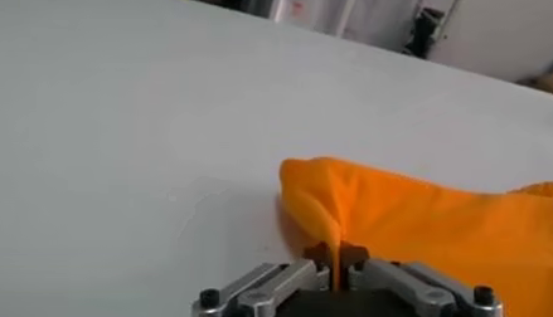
- the point at (466,40) range from camera (centimeters): 207
- the point at (273,24) range from camera (centimeters): 57
- the point at (486,83) range from camera (centimeters): 64
- the point at (48,174) range from camera (centimeters): 25
